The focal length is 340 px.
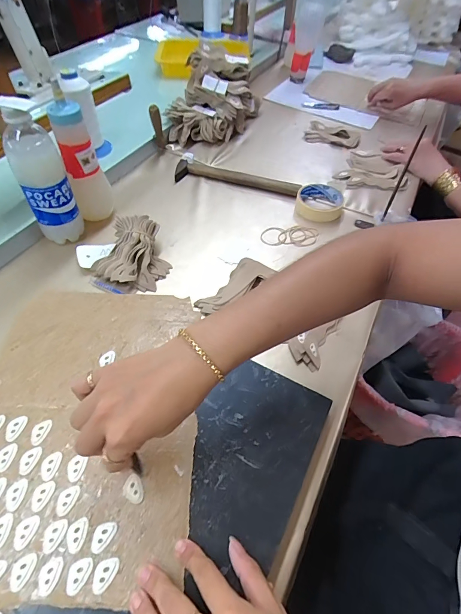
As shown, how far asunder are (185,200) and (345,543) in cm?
57.7

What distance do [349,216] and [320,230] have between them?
0.071 m

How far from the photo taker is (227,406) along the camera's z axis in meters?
0.384

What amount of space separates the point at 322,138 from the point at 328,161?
9.3 centimetres

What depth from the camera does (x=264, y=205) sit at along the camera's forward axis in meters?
0.648

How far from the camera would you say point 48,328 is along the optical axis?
42.9cm

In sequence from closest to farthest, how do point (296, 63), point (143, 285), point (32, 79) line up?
point (143, 285) < point (32, 79) < point (296, 63)

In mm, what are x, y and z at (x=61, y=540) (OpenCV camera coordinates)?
(-147, 204, 300)

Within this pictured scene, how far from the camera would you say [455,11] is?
125.3cm

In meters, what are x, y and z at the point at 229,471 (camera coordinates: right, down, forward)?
(-0.001, 0.165, 0.343)

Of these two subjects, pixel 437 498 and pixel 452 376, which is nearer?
pixel 437 498

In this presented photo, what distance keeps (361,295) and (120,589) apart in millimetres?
326

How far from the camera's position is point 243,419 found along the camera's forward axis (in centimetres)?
37.6

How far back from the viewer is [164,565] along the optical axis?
293 mm

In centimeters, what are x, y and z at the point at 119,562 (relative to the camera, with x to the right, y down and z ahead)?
(-9.5, 21.8, 29.4)

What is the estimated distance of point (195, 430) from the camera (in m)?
0.365

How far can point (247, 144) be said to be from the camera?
756mm

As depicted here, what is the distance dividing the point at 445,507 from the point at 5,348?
1.703ft

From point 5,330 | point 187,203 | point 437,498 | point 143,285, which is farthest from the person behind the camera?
point 187,203

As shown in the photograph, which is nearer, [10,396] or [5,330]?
[10,396]

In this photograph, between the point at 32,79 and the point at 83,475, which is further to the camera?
the point at 32,79

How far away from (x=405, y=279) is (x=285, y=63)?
1.074m

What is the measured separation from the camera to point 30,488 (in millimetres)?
322
